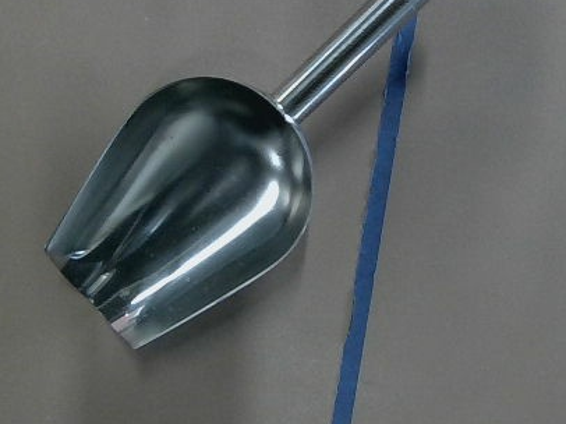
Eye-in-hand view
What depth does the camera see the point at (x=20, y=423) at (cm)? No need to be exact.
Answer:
The point at (x=20, y=423) appears at a camera distance of 33 centimetres.
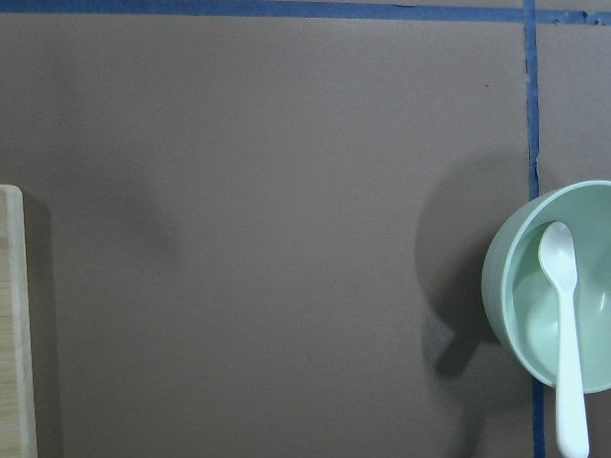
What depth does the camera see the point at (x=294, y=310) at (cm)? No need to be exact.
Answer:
The point at (x=294, y=310) appears at a camera distance of 30 centimetres.
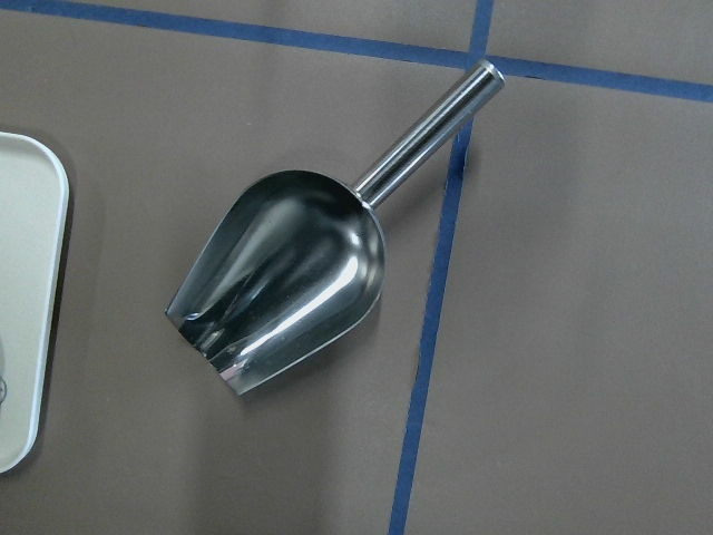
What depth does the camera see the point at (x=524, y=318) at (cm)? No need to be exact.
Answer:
The point at (x=524, y=318) appears at a camera distance of 30 centimetres.
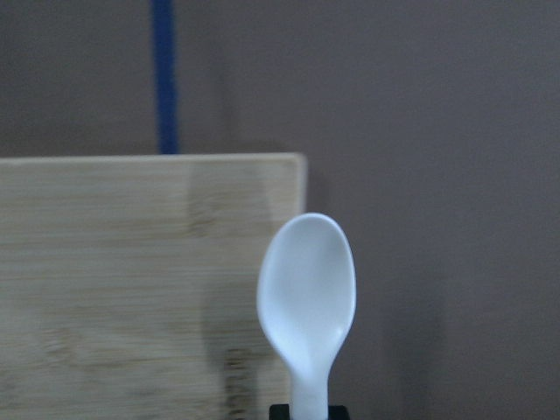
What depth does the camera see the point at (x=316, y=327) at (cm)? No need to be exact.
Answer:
The point at (x=316, y=327) appears at a camera distance of 15 centimetres.
